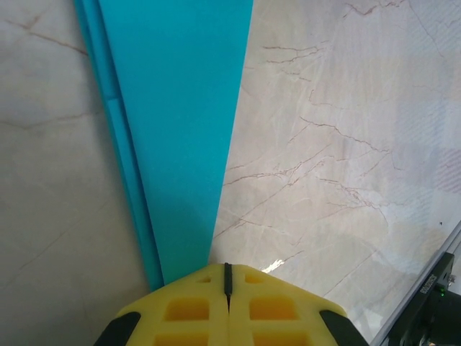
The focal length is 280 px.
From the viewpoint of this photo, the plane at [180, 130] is 7.2 cm away.
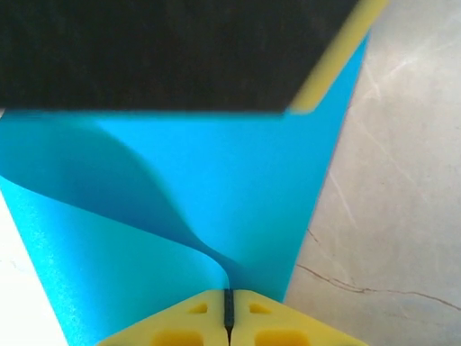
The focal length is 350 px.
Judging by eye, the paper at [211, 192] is 9.2 cm from the camera.
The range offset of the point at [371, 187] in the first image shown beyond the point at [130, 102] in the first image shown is 10.7 cm.
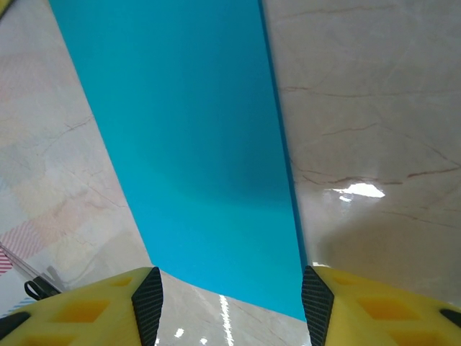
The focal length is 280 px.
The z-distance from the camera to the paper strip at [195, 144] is 10.4 cm.
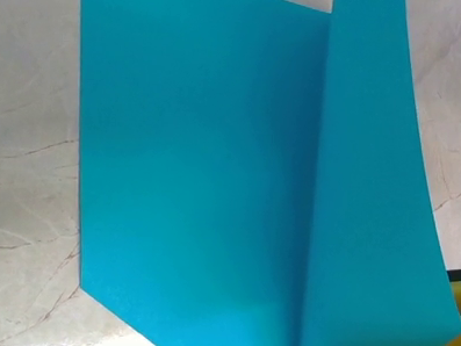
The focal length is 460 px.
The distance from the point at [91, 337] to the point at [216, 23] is 10.7 cm.
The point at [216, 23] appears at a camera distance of 15.4 cm.
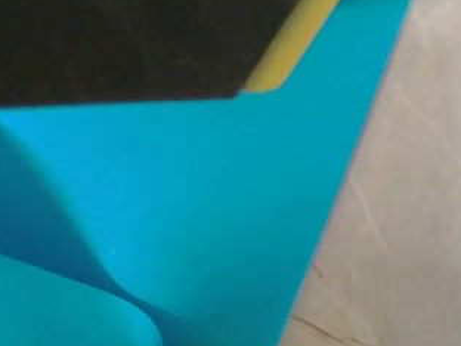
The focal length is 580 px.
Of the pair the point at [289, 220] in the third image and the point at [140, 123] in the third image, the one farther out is the point at [140, 123] in the third image.
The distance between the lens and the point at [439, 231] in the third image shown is 6.8 cm.
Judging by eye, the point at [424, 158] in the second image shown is 7.8 cm from the camera.
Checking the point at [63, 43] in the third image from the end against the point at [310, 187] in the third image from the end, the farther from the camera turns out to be the point at [63, 43] in the third image from the end.
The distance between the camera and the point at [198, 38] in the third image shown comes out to 8.2 cm.
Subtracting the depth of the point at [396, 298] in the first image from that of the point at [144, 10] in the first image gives -20.1 cm.
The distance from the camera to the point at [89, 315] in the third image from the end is 7.2 cm.
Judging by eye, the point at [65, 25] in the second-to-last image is 12.8 cm from the camera.
